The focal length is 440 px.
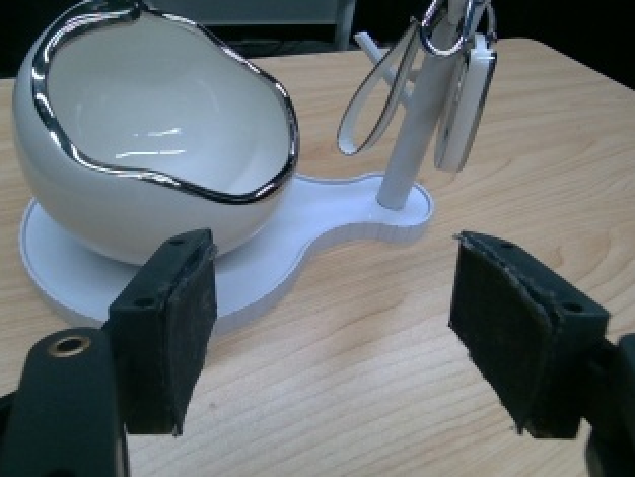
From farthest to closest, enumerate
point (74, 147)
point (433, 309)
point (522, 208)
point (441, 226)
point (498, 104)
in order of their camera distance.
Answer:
point (498, 104), point (522, 208), point (441, 226), point (433, 309), point (74, 147)

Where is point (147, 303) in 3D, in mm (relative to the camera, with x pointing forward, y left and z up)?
(71, 28, -11)

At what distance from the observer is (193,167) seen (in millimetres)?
268

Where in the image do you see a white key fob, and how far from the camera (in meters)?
[467, 106], 0.211 meters

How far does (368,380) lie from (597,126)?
40.3 centimetres

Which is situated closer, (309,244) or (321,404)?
(321,404)

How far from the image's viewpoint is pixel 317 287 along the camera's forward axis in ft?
0.853

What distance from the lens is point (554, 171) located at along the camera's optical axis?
1.285 feet

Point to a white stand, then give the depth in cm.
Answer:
(65, 273), 22.3 cm

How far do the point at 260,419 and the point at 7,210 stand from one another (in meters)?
0.207

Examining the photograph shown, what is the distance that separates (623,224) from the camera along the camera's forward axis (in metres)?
0.349

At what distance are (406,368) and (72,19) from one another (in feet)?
0.730

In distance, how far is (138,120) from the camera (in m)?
0.250

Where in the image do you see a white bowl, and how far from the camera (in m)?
(157, 147), 0.256 m

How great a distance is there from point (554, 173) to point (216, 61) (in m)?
0.301

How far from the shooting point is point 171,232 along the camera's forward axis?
0.185 m

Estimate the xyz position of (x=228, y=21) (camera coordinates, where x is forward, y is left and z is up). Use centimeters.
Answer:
(161.3, 33.3, 80.6)

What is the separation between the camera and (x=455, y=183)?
35.7 cm

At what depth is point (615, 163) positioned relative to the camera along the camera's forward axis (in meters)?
0.416

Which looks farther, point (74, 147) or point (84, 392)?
point (74, 147)
